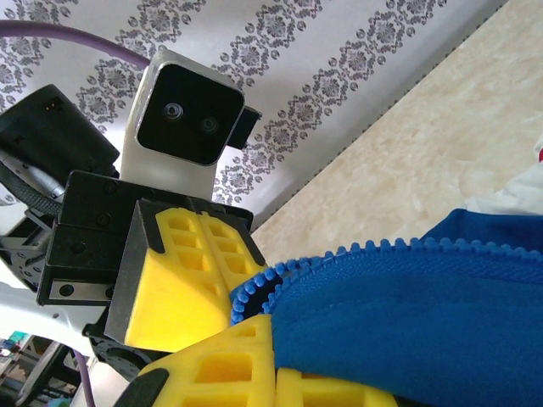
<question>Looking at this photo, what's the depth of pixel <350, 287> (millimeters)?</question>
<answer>Around 69 mm.</answer>
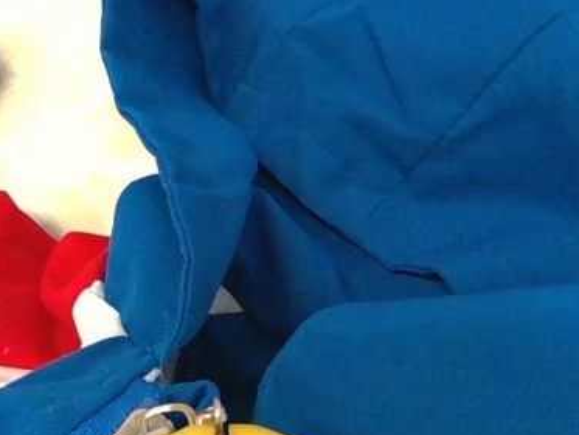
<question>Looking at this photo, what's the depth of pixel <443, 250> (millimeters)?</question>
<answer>Around 193 mm.</answer>
